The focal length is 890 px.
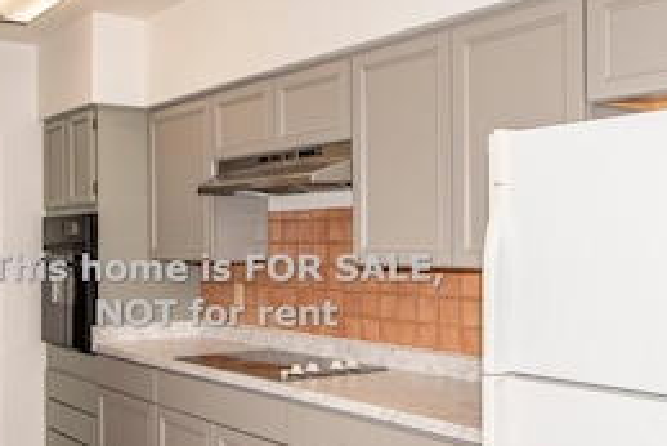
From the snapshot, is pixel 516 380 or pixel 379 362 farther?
pixel 379 362

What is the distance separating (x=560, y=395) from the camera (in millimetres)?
1955

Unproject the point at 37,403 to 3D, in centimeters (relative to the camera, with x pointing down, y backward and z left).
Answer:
(102, -488, 167)

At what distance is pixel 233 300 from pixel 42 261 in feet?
3.88

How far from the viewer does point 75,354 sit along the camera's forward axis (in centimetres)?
451

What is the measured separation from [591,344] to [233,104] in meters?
2.35

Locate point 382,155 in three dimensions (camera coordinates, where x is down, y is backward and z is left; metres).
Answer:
(-0.24, -3.12, -0.16)

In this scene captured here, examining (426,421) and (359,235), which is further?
(359,235)

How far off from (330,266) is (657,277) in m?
2.20

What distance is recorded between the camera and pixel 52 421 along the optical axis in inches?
190

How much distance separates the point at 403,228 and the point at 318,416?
68cm

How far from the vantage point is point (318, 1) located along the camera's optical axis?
10.9 ft

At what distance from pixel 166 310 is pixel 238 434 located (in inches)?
54.7

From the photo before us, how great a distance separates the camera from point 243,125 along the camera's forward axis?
384cm

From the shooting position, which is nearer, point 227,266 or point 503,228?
point 503,228

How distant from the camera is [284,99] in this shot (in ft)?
11.8

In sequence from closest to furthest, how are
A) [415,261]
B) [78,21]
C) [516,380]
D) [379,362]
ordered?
[516,380] → [415,261] → [379,362] → [78,21]

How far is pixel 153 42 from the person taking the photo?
14.6 feet

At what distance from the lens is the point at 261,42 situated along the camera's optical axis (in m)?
3.63

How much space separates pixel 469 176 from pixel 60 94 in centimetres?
272

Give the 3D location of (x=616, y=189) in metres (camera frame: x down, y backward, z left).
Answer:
(-0.07, -1.85, -0.55)

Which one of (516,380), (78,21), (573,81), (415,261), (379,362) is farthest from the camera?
(78,21)

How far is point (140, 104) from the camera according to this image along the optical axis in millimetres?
4474
